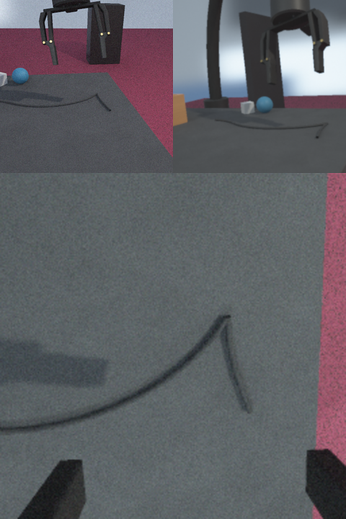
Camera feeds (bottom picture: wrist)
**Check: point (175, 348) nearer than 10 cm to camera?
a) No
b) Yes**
a

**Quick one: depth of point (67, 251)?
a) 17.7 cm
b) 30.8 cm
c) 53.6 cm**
a

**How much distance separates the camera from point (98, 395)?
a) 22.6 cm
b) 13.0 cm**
a

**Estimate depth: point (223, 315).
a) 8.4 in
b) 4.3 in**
a

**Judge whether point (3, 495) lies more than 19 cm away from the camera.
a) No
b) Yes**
b

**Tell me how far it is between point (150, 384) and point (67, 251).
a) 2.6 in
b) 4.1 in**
b

